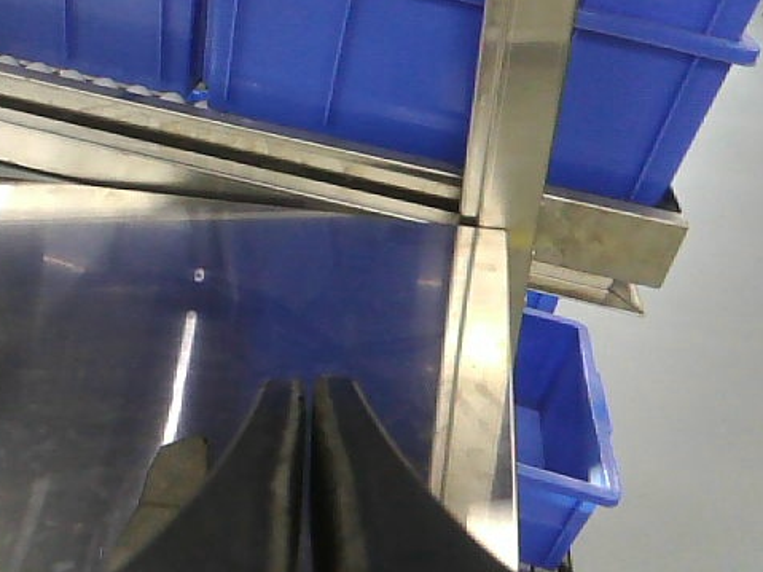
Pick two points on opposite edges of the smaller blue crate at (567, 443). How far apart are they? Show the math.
Actual span ≈ 36.4 cm
Edge pixels: (563, 319), (571, 545)
Apparent span = √((571 - 563)² + (545 - 319)²) = 226 px
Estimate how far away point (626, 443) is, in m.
1.421
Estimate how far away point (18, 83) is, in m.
0.740
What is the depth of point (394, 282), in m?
0.593
